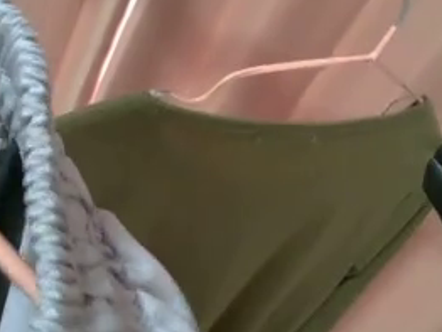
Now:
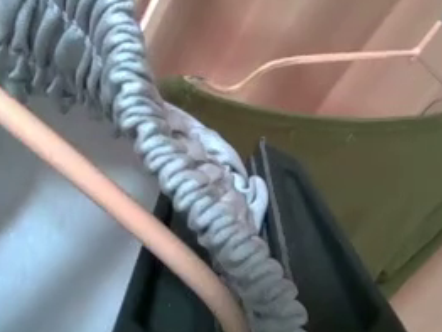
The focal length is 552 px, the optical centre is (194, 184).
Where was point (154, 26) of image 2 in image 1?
[127, 38]
